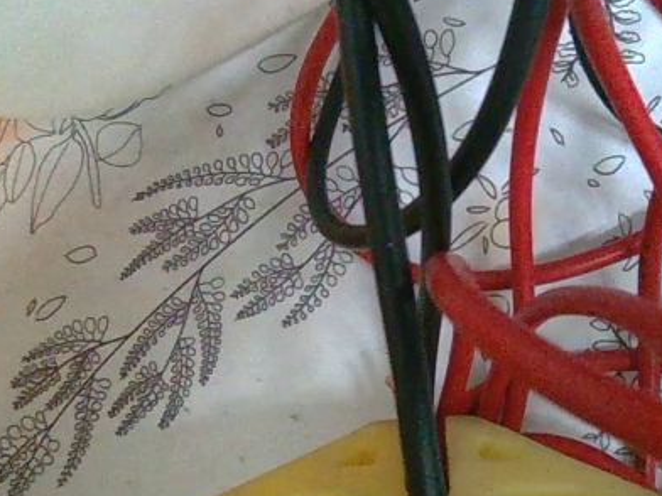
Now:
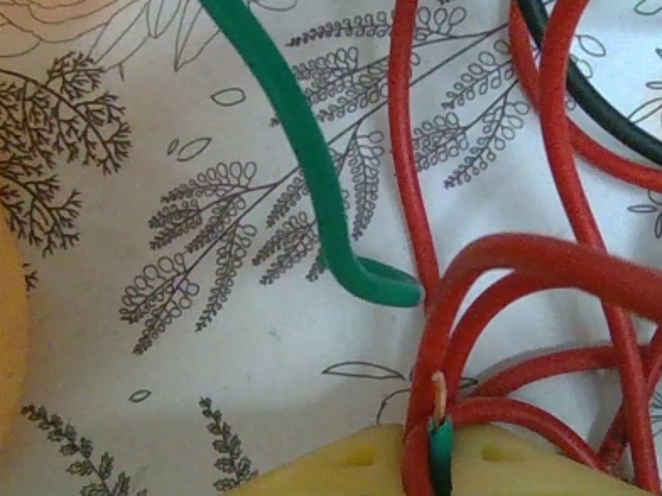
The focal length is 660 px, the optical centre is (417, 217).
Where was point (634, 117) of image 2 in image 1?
[455, 243]
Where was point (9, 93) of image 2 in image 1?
out of view
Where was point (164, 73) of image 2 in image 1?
[21, 236]
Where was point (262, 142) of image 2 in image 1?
[113, 296]
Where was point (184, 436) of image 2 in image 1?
out of view
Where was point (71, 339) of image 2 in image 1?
out of view
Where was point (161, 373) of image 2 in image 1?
out of view
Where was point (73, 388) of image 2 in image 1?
out of view
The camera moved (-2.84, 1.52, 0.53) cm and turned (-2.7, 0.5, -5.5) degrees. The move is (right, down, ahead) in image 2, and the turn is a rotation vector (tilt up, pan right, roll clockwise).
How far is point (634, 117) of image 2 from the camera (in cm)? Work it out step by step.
Match in image 1: (455, 243)
Lens distortion: small
With the camera's turn undone = (455, 243) rotated by (2.7, -0.5, 5.5) degrees = (448, 215)
Shift in x = 448 - 634 = -186 px
Pixels from centre = 448 - 417 = 31 px
Depth = (focal length * move right - pixels from centre * move ahead) / shift = (660 * (-2.84) - 31 * 0.53) / (-186) = (-1874.4 - 16.43) / (-186) = -1890.83 / (-186) = 10.2 cm
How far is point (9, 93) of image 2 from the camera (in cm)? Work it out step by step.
Match in image 1: out of view, so can't triangulate
Depth by eye ~ 11.1 cm
